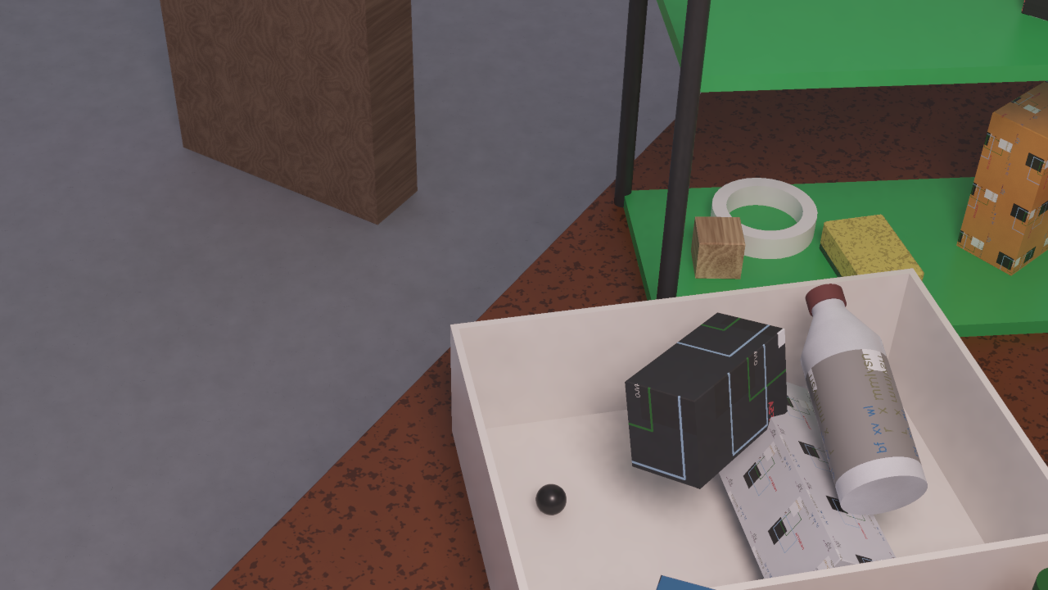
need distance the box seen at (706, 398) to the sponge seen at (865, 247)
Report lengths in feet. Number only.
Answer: 1.3
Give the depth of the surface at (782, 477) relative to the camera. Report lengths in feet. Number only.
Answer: 3.5
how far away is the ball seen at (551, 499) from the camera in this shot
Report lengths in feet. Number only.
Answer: 3.7
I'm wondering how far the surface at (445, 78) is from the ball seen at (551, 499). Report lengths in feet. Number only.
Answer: 7.8
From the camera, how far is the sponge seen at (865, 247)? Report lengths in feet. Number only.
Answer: 4.4
